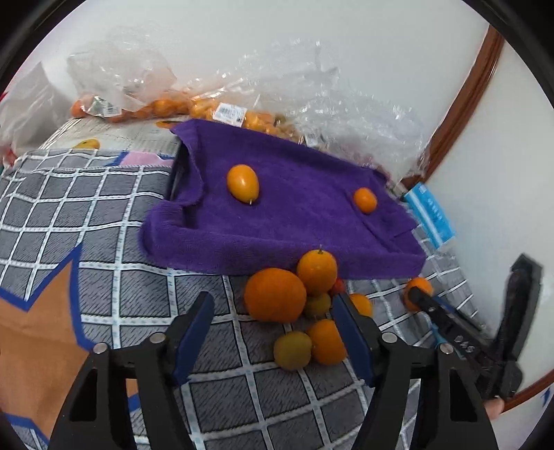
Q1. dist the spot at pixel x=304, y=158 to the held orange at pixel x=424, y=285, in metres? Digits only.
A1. 0.254

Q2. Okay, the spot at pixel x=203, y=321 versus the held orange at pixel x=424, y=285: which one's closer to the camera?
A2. spot at pixel x=203, y=321

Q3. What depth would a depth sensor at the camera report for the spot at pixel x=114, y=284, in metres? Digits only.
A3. 0.113

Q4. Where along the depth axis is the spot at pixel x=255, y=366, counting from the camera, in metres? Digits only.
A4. 0.120

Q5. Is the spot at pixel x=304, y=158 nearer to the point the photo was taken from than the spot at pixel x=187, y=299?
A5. no

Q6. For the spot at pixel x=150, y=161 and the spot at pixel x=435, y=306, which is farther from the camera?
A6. spot at pixel x=150, y=161

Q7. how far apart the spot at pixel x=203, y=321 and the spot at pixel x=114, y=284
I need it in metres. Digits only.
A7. 0.082

